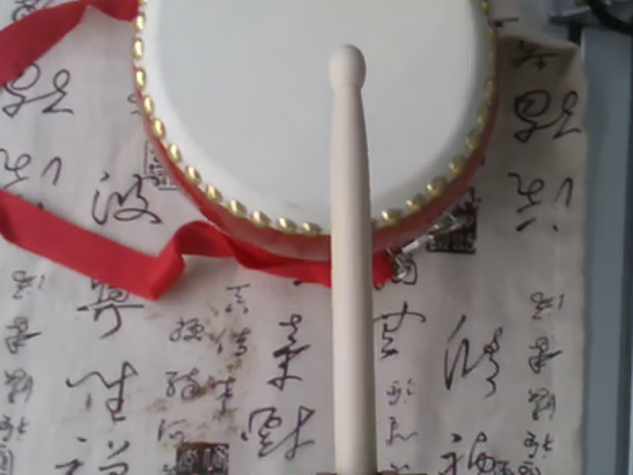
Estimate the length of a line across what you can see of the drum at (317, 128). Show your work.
True span ≈ 15.5 cm
Edges: (147, 128), (490, 128)
Span in the image = 490 - 147 = 343 px
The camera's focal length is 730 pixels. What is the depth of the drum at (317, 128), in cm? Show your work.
Distance = focal length × true span / span in the image = 730 × 15.5 / 343 = 33.0 cm
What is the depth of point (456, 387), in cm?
43.6
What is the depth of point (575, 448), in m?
0.437
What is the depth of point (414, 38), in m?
0.325
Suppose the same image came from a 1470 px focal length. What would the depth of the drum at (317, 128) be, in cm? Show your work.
Distance = focal length × true span / span in the image = 1470 × 15.5 / 343 = 66.4 cm
